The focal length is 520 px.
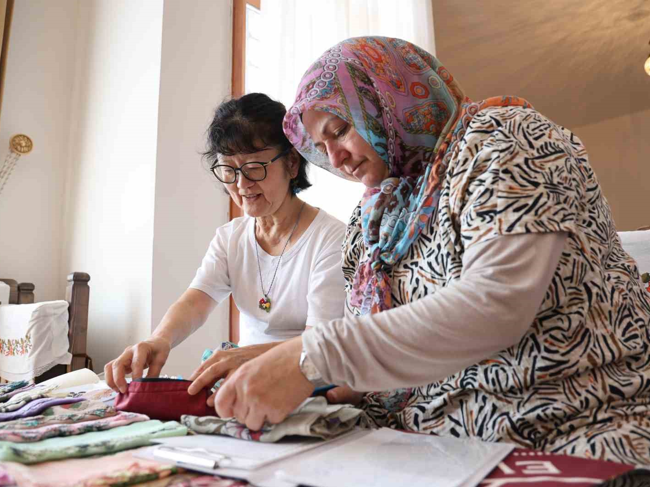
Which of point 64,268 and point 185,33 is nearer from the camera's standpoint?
point 185,33

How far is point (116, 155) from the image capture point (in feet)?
8.61

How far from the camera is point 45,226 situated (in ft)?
9.98

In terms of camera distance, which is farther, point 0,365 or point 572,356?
point 0,365

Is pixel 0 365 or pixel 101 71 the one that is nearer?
pixel 0 365

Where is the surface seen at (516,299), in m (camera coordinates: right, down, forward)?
(0.23, 0.07, 0.62)

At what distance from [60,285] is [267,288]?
2.06m

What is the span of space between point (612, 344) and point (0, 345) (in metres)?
2.31

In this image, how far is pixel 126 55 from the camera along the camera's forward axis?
261 cm

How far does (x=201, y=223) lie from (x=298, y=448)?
6.27ft

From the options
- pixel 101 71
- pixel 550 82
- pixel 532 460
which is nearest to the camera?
pixel 532 460

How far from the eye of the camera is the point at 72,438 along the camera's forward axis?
0.64 meters

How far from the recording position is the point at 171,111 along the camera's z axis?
2.34m

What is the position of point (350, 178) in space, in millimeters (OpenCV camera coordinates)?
(56, -144, 1150)

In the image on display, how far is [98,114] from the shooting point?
286 centimetres

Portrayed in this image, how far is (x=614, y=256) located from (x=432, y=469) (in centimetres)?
49

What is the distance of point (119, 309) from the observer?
2.44 meters

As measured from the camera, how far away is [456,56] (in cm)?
459

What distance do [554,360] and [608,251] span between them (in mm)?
215

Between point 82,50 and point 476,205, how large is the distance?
318 centimetres

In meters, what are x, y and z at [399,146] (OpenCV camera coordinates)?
(0.14, -0.18, 0.96)

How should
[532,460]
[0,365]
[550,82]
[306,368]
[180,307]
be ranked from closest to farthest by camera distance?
[532,460] → [306,368] → [180,307] → [0,365] → [550,82]

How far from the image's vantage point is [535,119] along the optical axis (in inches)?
29.5
